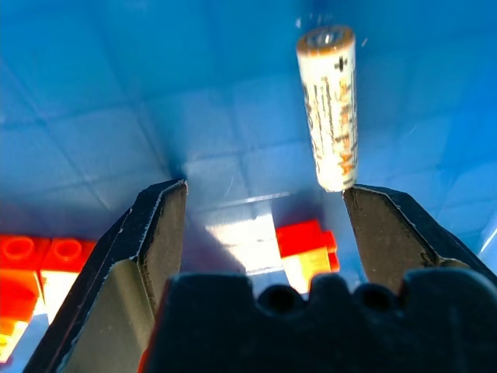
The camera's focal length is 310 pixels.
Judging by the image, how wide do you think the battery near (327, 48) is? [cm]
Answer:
roughly 1.3 cm
